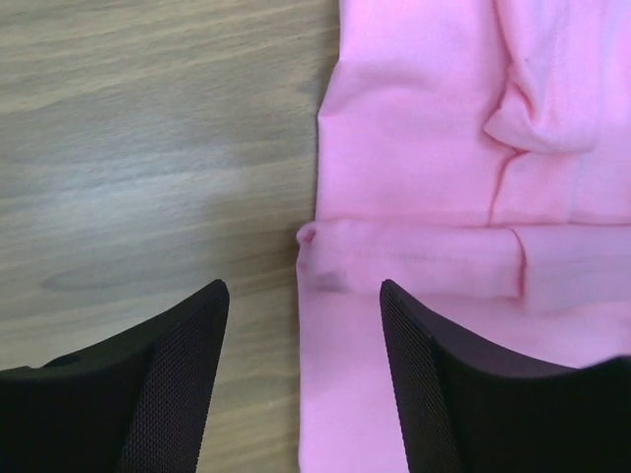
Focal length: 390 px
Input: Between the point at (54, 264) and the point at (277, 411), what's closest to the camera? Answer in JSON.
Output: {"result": "point at (54, 264)"}
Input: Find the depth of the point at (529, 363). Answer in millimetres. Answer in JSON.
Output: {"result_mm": 72}
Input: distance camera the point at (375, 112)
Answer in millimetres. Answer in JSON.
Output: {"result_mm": 192}
